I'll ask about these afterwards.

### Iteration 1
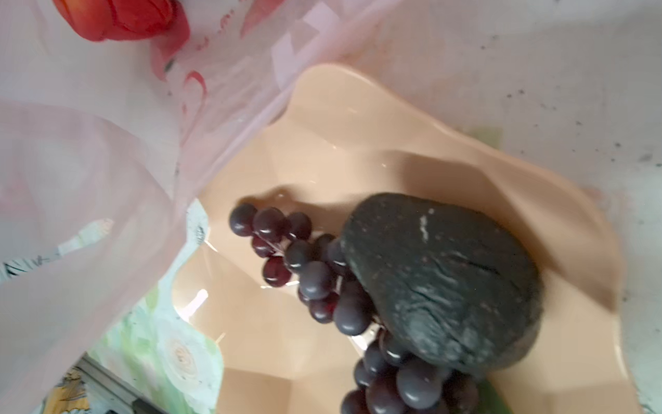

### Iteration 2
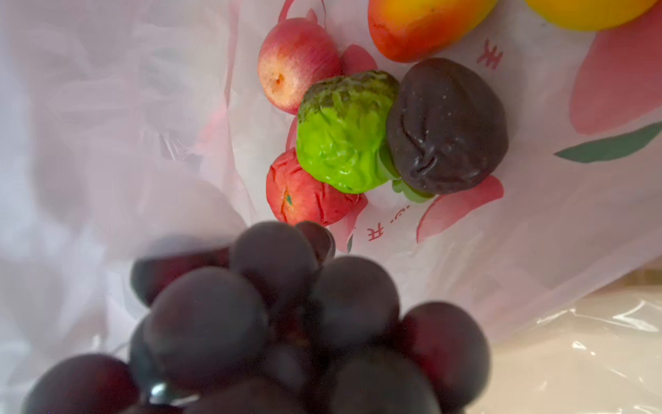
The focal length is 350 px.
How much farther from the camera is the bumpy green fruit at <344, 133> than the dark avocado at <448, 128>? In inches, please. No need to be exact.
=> 1 inch
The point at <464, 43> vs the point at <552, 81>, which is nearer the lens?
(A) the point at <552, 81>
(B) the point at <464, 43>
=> A
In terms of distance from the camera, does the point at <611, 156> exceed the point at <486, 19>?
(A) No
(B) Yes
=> A
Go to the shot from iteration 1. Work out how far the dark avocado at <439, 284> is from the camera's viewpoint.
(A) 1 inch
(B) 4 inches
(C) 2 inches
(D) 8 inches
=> B
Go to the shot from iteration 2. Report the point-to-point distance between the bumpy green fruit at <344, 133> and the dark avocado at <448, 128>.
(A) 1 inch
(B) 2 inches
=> B
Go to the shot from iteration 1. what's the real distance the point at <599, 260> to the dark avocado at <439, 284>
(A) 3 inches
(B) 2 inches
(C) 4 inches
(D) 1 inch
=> B
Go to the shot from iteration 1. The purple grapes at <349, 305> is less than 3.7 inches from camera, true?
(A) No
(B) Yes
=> A
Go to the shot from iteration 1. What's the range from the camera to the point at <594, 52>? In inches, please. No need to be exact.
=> 5 inches
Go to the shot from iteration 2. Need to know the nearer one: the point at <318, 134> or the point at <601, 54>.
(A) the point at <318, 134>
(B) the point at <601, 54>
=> B
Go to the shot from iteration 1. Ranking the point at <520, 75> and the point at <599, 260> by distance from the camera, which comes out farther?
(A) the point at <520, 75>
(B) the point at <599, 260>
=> A
